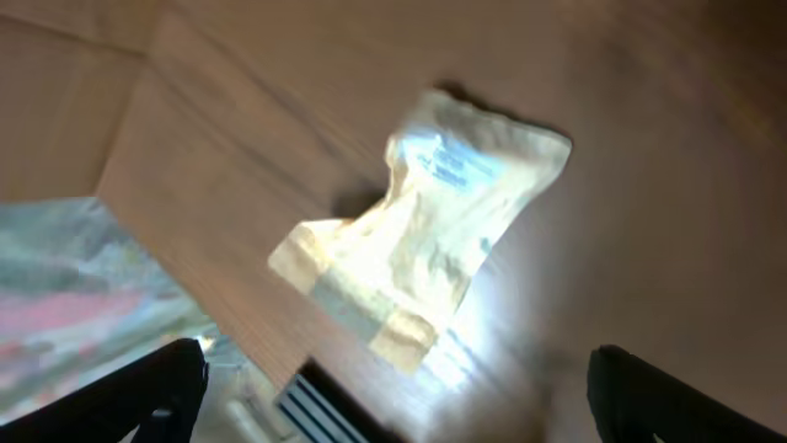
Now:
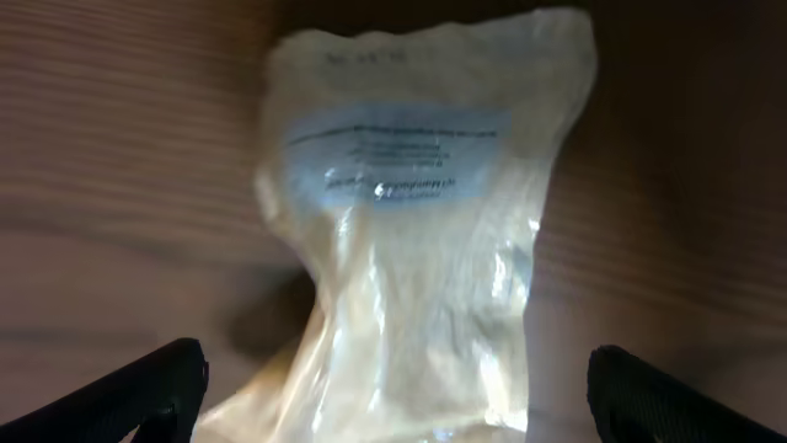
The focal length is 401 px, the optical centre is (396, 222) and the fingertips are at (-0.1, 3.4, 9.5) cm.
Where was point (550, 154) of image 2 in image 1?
[521, 201]
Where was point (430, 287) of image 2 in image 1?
[433, 227]
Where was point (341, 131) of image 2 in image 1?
[432, 137]
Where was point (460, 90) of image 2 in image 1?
[487, 147]
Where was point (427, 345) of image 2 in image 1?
[418, 254]
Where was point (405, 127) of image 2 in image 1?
[455, 150]
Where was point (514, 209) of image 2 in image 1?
[493, 218]
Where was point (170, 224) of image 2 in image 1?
[341, 139]
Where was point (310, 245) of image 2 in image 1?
[394, 174]
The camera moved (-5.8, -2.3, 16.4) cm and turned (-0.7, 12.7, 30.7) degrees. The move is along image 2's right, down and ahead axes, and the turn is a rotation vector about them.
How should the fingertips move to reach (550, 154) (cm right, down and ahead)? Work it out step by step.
Same point in image 1: (521, 201)
Lens distortion: small
With the camera's turn undone = (521, 201) rotated by (0.7, -12.7, -30.7) degrees = (404, 161)
Shift in x = 404 - 550 = -146 px
Pixels from centre = 404 - 396 = 8 px
Depth = (focal length × move right - pixels from centre × move ahead) / shift = (401 × (-5.8) - 8 × 16.4) / (-146) = (-2325.8 - 131.2) / (-146) = -2457 / (-146) = 16.8 cm
Right of the camera = (x - centre x) × depth / focal length = (550 - 396) × 16.8 / 401 = 6.5 cm
Down from the camera = (y - centre y) × depth / focal length = (154 - 222) × 16.8 / 401 = -2.8 cm
Offset = (right, down, depth) - fingertips = (6.5, -2.8, 16.8) - (-0.1, 3.4, 9.5) = (6.6, -6.2, 7.3) cm
Is that point where the fingertips would close? no
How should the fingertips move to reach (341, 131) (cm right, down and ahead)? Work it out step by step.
Same point in image 1: (432, 137)
Lens distortion: small
With the camera's turn undone = (432, 137) rotated by (0.7, -12.7, -30.7) degrees = (296, 148)
Shift in x = 296 - 341 = -45 px
Pixels from centre = 296 - 396 = -100 px
Depth = (focal length × move right - pixels from centre × move ahead) / shift = (401 × (-5.8) - (-100) × 16.4) / (-45) = (-2325.8 - (-1640)) / (-45) = -685.8 / (-45) = 15.2 cm
Right of the camera = (x - centre x) × depth / focal length = (341 - 396) × 15.2 / 401 = -2.1 cm
Down from the camera = (y - centre y) × depth / focal length = (131 - 222) × 15.2 / 401 = -3.4 cm
Offset = (right, down, depth) - fingertips = (-2.1, -3.4, 15.2) - (-0.1, 3.4, 9.5) = (-2.0, -6.8, 5.7) cm
Is that point where the fingertips would close? no
